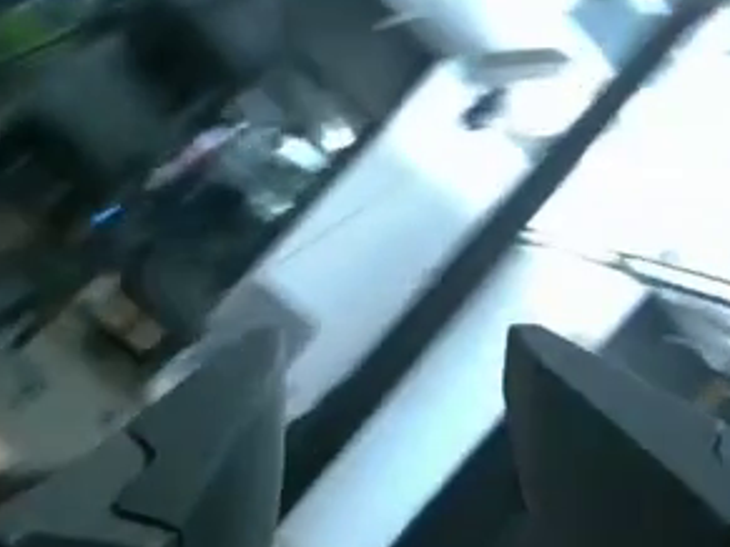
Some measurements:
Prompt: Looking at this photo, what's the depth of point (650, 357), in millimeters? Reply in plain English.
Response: Point (650, 357) is at a depth of 4187 mm.

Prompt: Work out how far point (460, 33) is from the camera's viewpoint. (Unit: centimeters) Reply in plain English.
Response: From the lens, point (460, 33) is about 422.7 cm away.

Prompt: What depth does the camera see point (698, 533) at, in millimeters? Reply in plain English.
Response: Relative to the camera, point (698, 533) sits at a depth of 64 mm.

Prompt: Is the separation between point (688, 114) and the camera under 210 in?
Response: yes

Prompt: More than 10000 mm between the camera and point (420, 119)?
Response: no

